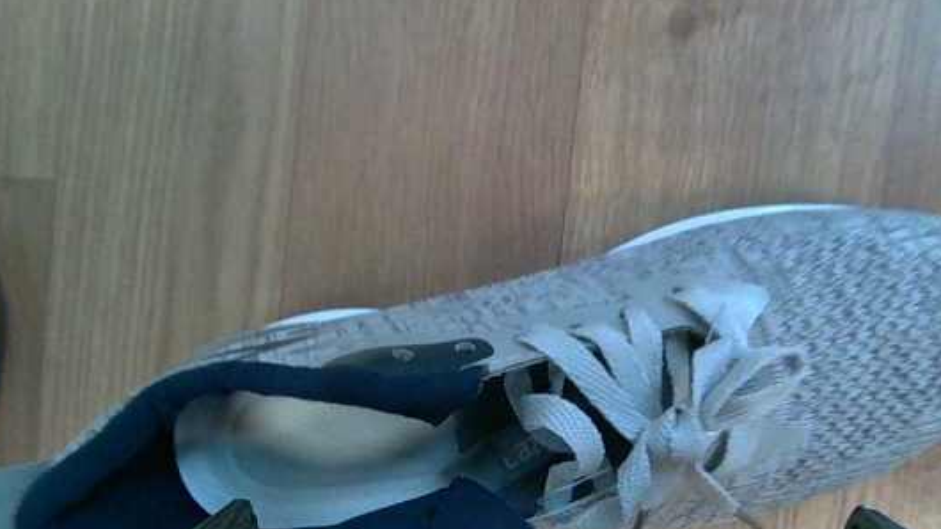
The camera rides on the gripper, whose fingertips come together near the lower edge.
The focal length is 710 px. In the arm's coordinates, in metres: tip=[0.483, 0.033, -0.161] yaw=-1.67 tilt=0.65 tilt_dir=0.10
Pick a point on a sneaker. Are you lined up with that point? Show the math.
Sneaker: pixel (743, 363)
Where the gripper would land if it went straight down: (564, 496)
Offset right in the image: about 0.039 m
Offset up in the image: about 0.030 m
Image right, in the arm's axes = (cos(yaw), sin(yaw)) = (cos(-1.67), sin(-1.67)) = (-0.099, -0.995)
Image up, in the arm's axes = (-sin(yaw), cos(yaw)) = (0.995, -0.099)
Move = offset right * image right + offset up * image up = 0.039 * (-0.099, -0.995) + 0.030 * (0.995, -0.099) = (0.026, -0.042) m
Goal = tip + move = (0.483, 0.033) + (0.026, -0.042) = (0.509, -0.009) m
Length of the move = sqrt(0.026^2 + (-0.042)^2) = 0.049 m
Lined up (within 0.02 m)? 0.049 >= 0.02, so no
